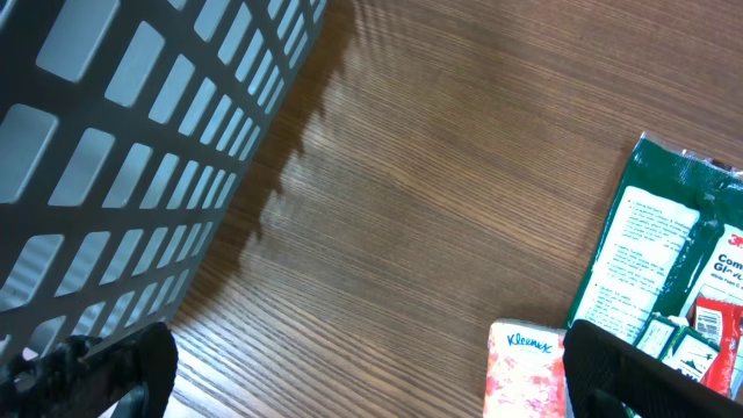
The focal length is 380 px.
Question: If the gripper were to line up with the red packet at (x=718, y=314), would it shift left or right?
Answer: right

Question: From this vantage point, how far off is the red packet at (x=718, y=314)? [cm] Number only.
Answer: 26.7

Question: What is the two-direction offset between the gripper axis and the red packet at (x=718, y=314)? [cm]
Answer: 24.8 to the right, 11.2 down

